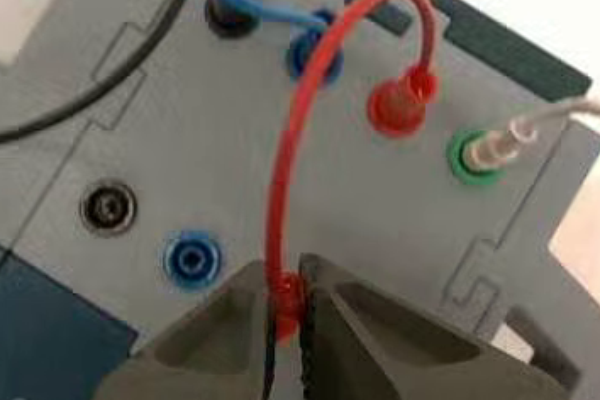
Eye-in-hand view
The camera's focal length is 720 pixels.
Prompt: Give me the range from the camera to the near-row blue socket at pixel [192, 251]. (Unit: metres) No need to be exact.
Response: About 0.17 m from the camera.

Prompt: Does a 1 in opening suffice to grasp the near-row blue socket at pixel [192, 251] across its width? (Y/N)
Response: Y

